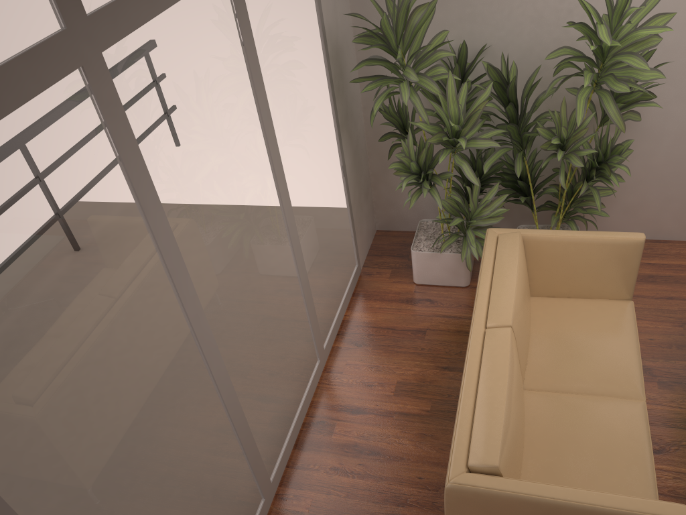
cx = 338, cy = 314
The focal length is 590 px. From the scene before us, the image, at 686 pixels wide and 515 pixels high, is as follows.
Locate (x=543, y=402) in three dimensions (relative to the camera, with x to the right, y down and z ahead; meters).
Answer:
(1.04, 0.45, 3.01)

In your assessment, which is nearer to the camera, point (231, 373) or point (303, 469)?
point (231, 373)

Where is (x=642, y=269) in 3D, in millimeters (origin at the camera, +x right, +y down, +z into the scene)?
(2176, -323, 4240)

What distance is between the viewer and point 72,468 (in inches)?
68.7

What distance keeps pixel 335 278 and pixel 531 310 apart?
4.29ft

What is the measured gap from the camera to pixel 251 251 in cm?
278

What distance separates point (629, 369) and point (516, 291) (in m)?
0.72

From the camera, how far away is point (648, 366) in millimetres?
3592

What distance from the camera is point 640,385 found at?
9.83ft

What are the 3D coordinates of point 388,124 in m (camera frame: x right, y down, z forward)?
(0.34, -1.27, 3.94)

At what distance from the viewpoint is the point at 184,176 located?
220 centimetres

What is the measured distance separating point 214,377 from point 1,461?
1070mm

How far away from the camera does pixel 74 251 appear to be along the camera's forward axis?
1689mm

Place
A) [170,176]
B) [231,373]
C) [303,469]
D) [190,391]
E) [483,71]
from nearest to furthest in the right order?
[170,176]
[190,391]
[231,373]
[303,469]
[483,71]

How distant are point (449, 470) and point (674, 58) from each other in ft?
9.87

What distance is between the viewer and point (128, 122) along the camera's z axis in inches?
73.2

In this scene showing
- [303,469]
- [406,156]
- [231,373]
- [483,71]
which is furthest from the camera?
[483,71]

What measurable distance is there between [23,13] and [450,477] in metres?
2.04

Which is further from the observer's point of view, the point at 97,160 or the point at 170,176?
the point at 170,176

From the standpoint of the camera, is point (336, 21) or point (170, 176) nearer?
point (170, 176)

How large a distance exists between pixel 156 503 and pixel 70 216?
1.10 metres

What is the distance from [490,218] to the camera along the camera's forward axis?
388 centimetres

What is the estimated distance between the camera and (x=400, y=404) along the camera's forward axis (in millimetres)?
3650
